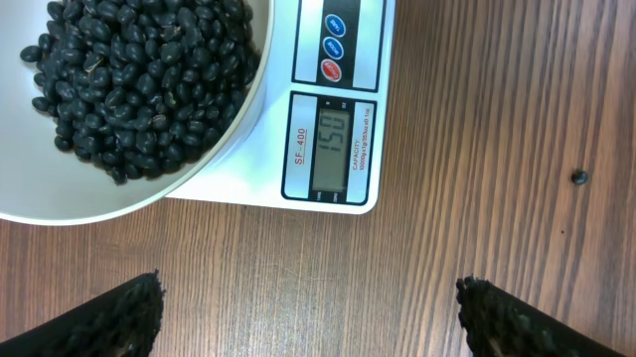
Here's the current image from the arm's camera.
To line up with the bowl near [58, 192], the gripper must shift left.
The lateral offset of the scale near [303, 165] from the gripper fingertips is 9 millimetres left.
The distance separating the display from the fingertips is 118 millimetres.
The estimated depth of the scale from the camera is 202 millimetres.
Ignoring sideways offset, the bowl is ahead of the fingertips along the gripper's pointing direction by 60 millimetres.
